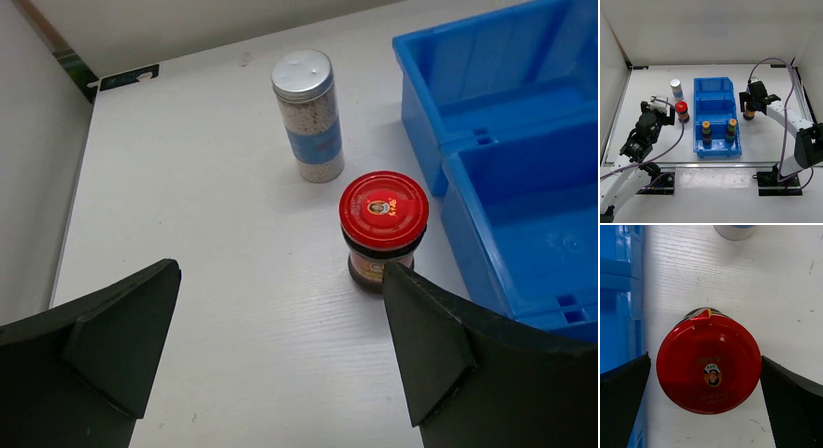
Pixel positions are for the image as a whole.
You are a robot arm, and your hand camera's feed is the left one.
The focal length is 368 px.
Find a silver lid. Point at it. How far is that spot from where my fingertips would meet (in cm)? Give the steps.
Where the fingertips would meet: at (278, 268), depth ~ 14.9 cm
Silver lid: at (302, 73), depth ~ 33.5 cm
Forward = object depth - fingertip depth = 33.5 - 14.9 = 18.6 cm
Right of the fingertips ~ 1.5 cm
Down from the fingertips ~ -15.8 cm
Straight-line distance = sqrt(forward**2 + right**2 + down**2) = sqrt(18.6**2 + 1.5**2 + (-15.8)**2) = 24.5 cm
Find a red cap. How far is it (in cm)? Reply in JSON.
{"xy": [383, 228], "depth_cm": 26.6}
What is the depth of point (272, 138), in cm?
50.2
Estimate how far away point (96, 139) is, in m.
0.58
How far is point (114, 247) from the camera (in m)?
0.47
